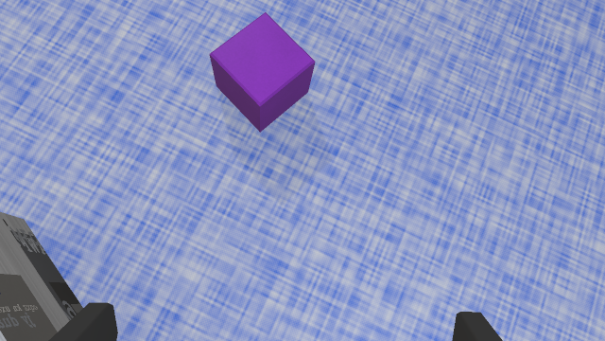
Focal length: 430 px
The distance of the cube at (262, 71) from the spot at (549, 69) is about 149 mm.
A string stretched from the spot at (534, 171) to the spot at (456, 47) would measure 71 mm.
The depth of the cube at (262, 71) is 171 mm.
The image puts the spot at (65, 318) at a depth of 149 mm.
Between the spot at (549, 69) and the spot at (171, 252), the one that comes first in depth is the spot at (171, 252).
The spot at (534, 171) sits 203 mm from the camera.
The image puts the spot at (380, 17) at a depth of 218 mm.
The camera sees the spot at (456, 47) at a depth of 217 mm.
